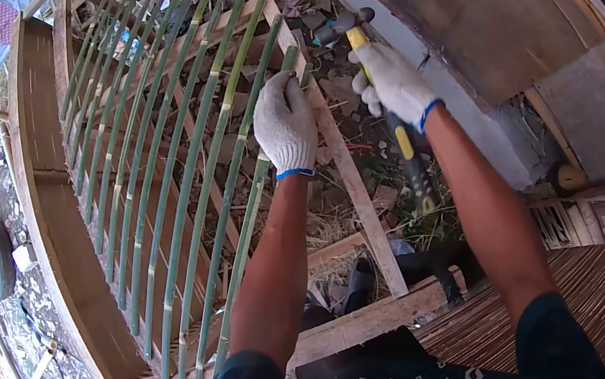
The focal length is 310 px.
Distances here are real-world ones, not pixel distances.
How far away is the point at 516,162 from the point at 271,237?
101.9cm

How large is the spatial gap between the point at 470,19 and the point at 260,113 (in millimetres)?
724

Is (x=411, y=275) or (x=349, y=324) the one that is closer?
(x=349, y=324)

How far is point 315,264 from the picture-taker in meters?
1.242

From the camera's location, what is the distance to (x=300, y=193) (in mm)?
420

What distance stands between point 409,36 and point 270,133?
89.0 cm

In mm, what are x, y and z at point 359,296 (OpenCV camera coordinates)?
(239, 450, 1246)

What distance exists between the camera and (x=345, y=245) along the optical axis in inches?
49.22

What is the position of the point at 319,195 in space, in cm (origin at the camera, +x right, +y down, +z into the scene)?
(6.9, 2.4, 125.1)

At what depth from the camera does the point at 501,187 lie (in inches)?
12.27

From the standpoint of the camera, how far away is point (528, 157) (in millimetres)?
930

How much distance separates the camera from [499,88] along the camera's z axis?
827mm

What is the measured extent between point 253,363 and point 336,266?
1.011 meters

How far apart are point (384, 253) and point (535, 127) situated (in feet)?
3.072

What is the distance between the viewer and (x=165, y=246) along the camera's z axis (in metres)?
1.270

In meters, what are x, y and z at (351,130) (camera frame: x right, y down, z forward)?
(0.202, -0.243, 1.264)

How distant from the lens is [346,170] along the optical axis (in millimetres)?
473

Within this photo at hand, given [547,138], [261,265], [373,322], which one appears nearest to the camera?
[261,265]

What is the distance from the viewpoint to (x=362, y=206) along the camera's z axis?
18.40 inches

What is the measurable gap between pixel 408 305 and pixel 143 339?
50.7cm

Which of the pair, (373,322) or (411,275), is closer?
(373,322)

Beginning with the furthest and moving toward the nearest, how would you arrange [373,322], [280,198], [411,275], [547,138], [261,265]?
[547,138]
[411,275]
[373,322]
[280,198]
[261,265]

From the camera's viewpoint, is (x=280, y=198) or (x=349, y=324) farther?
(x=349, y=324)
